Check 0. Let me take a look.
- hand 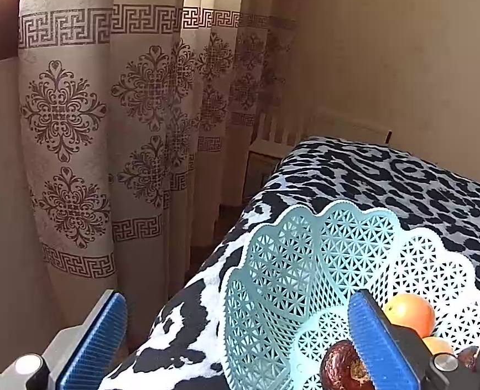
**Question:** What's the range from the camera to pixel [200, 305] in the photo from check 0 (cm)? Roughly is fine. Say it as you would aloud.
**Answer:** Twenty-two centimetres.

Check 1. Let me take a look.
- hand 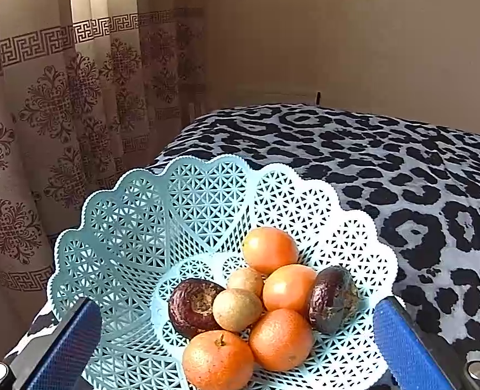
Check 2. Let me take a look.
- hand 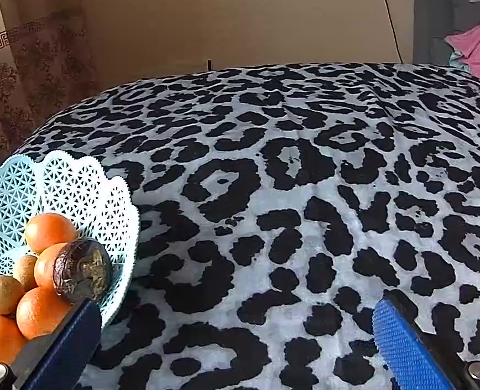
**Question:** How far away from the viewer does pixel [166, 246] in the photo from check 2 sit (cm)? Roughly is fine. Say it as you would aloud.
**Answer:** Twenty-four centimetres.

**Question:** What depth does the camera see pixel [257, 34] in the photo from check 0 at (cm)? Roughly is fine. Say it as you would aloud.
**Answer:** One hundred sixteen centimetres.

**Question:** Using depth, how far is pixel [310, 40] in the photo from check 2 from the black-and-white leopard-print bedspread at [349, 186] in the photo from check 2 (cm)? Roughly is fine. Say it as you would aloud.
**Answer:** One hundred forty-eight centimetres.

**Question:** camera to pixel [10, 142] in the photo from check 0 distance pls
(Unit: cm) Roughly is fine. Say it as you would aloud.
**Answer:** Forty-four centimetres.

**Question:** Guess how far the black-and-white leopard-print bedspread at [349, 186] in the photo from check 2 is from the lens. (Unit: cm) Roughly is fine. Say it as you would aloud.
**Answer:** Twenty-eight centimetres.

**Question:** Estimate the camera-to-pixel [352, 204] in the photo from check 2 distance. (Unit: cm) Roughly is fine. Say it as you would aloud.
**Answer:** Twenty-seven centimetres.

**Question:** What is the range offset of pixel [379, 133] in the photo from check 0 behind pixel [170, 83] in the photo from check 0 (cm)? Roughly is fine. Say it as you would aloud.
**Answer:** One hundred centimetres.

